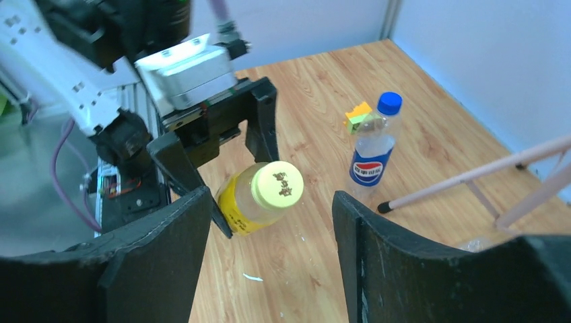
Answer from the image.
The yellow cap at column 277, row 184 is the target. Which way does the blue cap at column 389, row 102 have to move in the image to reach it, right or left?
Left.

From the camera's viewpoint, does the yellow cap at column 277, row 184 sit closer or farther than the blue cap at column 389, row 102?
Closer.

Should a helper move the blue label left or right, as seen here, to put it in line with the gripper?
Left.

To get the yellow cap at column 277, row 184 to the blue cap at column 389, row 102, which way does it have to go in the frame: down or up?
Up.

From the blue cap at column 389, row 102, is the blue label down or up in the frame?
Down.

